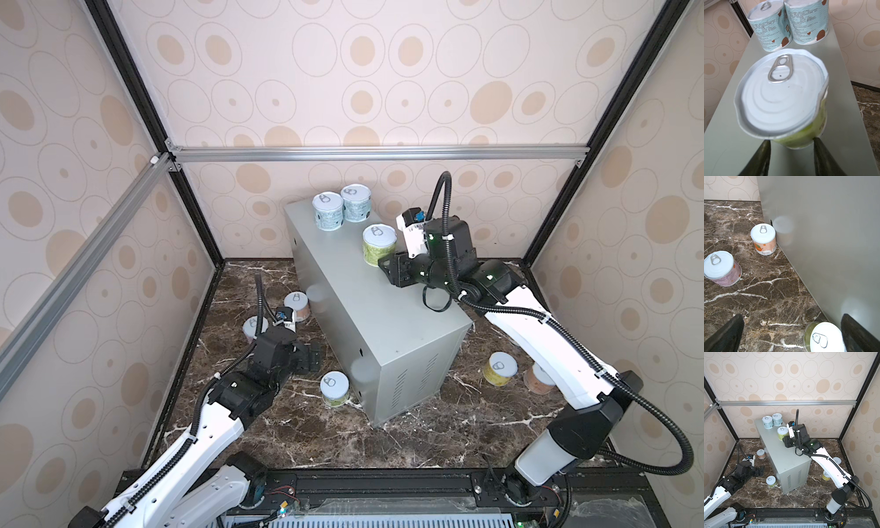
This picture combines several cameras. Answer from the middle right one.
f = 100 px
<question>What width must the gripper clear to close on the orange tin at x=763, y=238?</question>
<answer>0.067 m.</answer>
